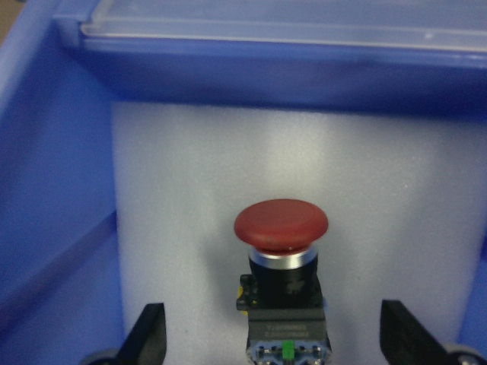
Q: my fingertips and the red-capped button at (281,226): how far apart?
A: 4.4 centimetres
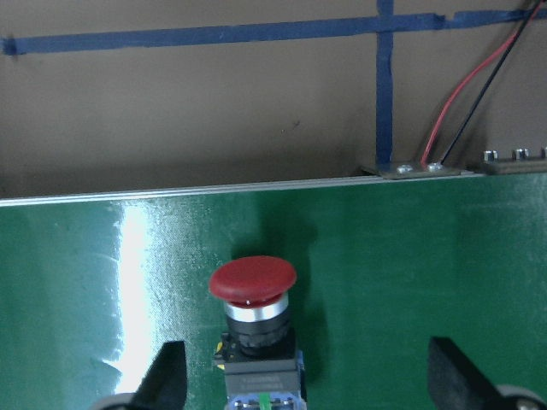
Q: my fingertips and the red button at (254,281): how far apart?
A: 3.5 centimetres
